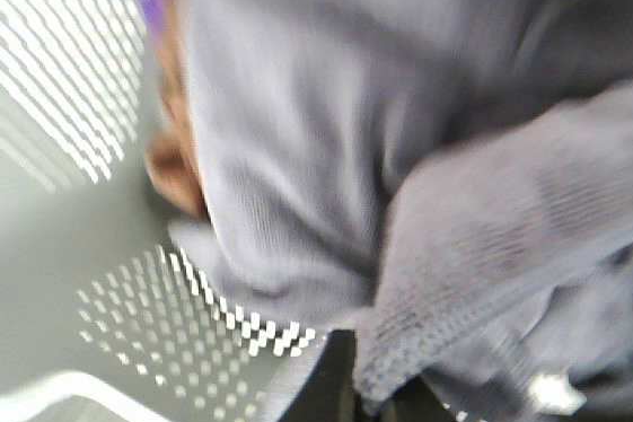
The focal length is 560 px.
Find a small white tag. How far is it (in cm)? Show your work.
Pixel: (553, 393)
Opposite edges: (527, 394), (583, 394)
Size in the image = 583 − 527 = 56 px
True size ≈ 3.0 cm
Depth = focal length × true size ÷ size in the image = 560 × 3.0 ÷ 56 = 30.0 cm
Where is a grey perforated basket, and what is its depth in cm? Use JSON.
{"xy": [134, 315], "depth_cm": 29.0}
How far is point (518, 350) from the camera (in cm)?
29.0
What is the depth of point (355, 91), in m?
0.24
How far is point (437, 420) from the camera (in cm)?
8.2
